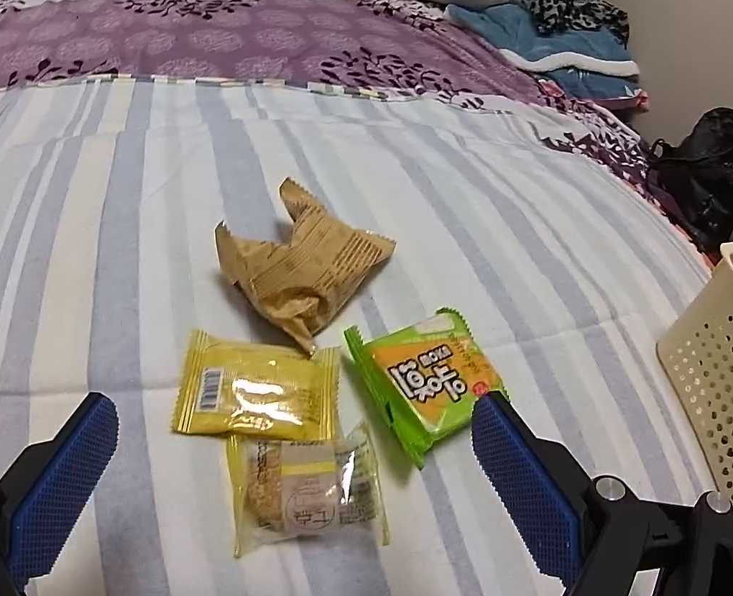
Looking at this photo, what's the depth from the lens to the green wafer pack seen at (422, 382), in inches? approx. 8.2 inches
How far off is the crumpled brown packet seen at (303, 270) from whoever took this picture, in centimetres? approx. 21.6 centimetres
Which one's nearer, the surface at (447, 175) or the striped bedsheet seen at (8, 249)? the striped bedsheet seen at (8, 249)
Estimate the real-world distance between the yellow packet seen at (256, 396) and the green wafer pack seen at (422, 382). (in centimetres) approx. 7.8 centimetres
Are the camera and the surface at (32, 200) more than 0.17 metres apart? yes
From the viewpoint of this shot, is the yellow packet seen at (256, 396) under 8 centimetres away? no
